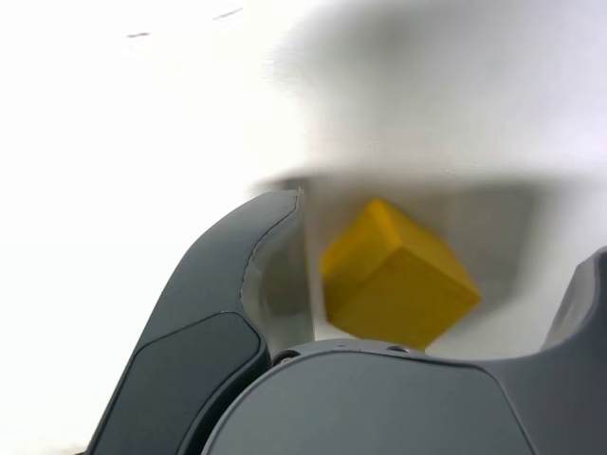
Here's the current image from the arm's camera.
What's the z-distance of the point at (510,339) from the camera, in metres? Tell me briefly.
Roughly 0.193 meters from the viewpoint.

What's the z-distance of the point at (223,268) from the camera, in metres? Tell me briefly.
Roughly 0.085 meters from the viewpoint.

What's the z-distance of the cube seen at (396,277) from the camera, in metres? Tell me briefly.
Roughly 0.115 meters from the viewpoint.

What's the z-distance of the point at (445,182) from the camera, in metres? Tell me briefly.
Roughly 0.148 meters from the viewpoint.

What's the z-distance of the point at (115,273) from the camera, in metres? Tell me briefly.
Roughly 0.167 meters from the viewpoint.

